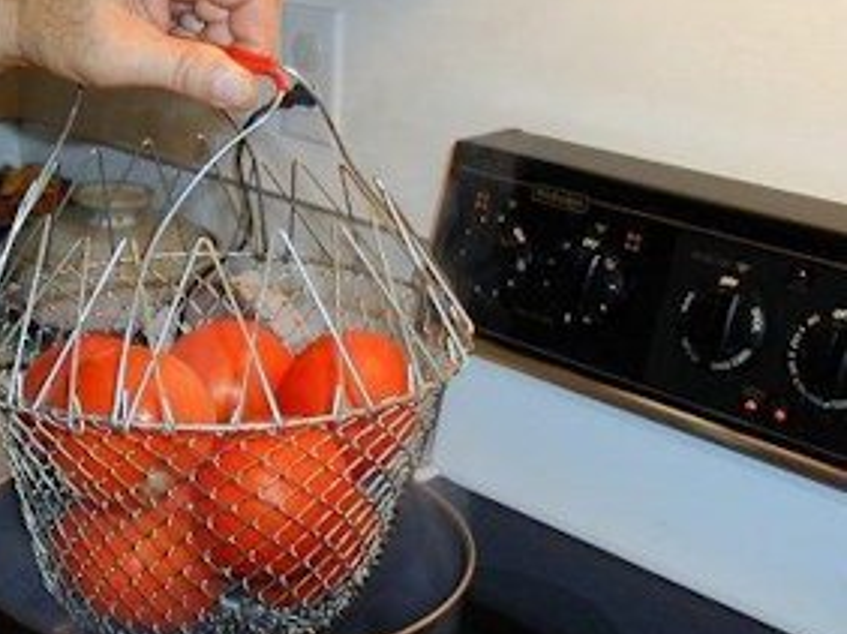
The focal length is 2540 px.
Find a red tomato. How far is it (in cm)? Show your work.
Position in the image: (283, 512)
Edges: (229, 443), (337, 581)
Apparent size = √((337 - 229)² + (581 - 443)²) = 175 px
Physical size ≈ 7.7 cm
Depth = focal length × physical size / apparent size = 2540 × 7.7 / 175 = 111.8 cm
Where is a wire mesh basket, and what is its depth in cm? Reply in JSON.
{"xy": [211, 380], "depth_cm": 116.9}
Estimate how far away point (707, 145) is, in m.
1.395
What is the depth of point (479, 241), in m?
1.494
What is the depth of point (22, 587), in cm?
124.3
